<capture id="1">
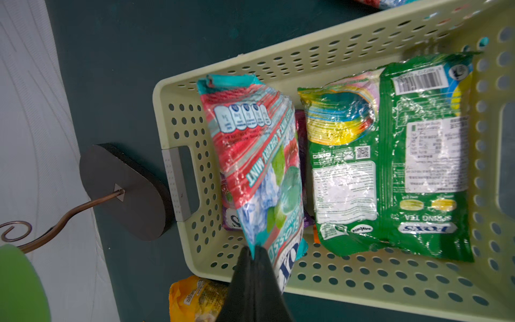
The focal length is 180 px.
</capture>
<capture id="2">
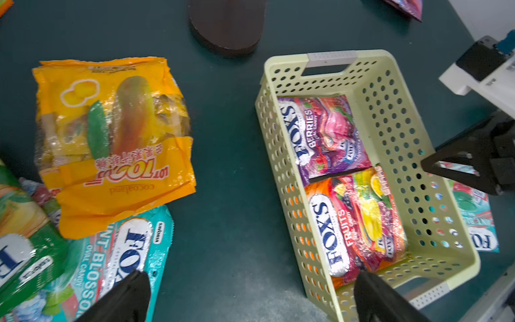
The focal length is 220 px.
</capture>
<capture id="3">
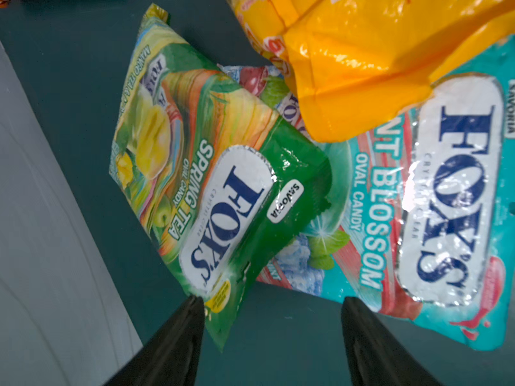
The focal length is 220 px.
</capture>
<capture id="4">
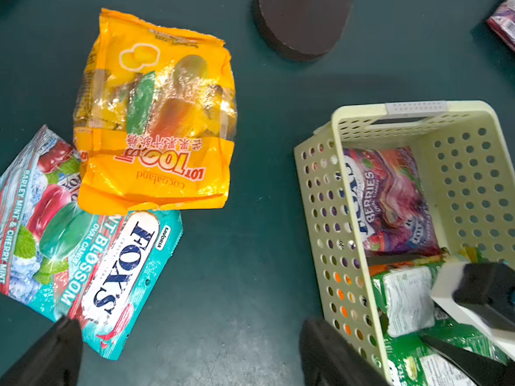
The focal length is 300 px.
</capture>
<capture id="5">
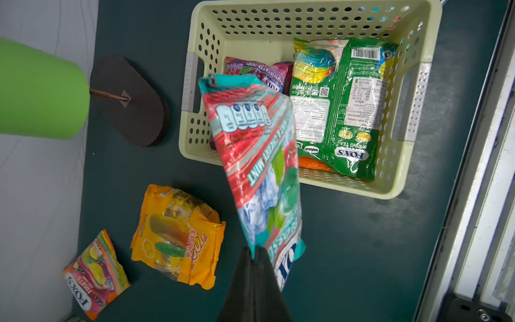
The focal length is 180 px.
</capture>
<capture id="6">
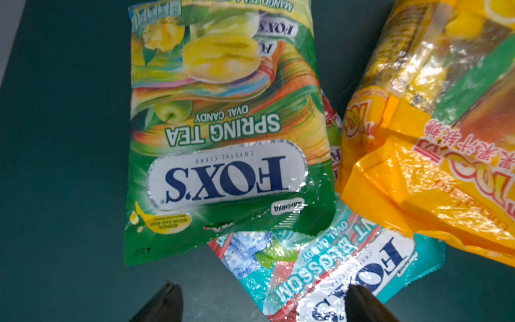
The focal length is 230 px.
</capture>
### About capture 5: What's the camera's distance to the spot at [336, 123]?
Approx. 24.6 centimeters

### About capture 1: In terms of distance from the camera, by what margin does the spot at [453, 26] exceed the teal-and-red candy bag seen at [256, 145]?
Approx. 3.7 centimeters

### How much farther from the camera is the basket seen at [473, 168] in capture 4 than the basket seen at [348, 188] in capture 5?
18.2 centimeters

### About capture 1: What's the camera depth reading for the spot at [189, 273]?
Approx. 33.0 centimeters

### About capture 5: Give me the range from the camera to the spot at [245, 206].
Approx. 8.0 centimeters

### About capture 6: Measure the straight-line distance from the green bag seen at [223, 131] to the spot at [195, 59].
Approx. 4.8 centimeters

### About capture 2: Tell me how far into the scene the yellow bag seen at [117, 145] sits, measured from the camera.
Approx. 23.0 centimeters

